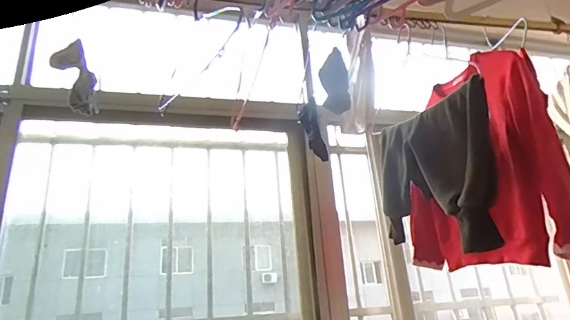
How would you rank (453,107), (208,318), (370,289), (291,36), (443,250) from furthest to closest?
1. (291,36)
2. (370,289)
3. (208,318)
4. (443,250)
5. (453,107)

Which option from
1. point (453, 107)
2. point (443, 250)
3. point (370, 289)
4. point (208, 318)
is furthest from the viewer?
point (370, 289)

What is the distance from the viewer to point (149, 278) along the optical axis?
123.7 cm

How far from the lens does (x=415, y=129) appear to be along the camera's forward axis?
854 mm

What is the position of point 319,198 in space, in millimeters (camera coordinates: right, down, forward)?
(110, 123, 1325)

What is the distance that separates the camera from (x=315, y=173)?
1338mm

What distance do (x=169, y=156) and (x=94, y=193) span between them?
0.260 meters

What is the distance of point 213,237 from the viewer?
132.8 cm

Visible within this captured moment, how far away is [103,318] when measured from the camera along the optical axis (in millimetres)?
1177

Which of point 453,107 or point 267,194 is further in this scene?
point 267,194

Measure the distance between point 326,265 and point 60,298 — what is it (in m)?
0.757

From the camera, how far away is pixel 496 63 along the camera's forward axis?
2.605 feet

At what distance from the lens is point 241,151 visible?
1460 mm

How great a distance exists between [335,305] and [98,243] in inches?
28.48

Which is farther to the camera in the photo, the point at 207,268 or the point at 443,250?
the point at 207,268

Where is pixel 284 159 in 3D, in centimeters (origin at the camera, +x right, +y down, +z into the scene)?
(-0.1, -0.1, 149.9)

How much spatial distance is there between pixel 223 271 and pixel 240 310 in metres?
0.126

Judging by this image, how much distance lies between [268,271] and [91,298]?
1.692ft

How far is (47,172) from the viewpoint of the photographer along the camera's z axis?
128.2 cm

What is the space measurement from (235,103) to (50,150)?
59.4 centimetres

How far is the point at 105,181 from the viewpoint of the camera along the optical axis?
1.333 metres

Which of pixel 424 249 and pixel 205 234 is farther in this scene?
pixel 205 234

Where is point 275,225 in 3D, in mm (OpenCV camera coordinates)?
(-30, 212, 1348)
